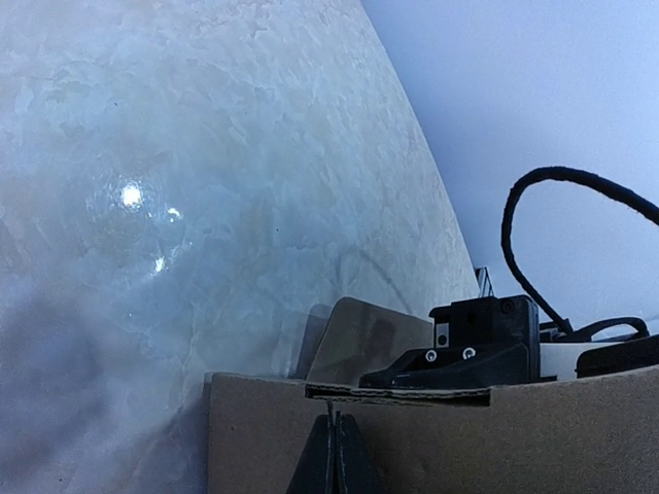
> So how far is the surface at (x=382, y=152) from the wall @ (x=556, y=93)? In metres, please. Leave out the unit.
0.352
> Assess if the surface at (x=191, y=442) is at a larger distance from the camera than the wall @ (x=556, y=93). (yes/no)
No.
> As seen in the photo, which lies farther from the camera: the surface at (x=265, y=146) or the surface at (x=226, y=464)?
surface at (x=265, y=146)
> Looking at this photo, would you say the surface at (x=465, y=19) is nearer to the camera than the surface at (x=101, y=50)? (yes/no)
No.
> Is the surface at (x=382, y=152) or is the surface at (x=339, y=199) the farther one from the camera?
surface at (x=382, y=152)
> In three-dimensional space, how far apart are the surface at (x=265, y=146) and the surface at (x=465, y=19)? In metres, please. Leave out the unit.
0.477
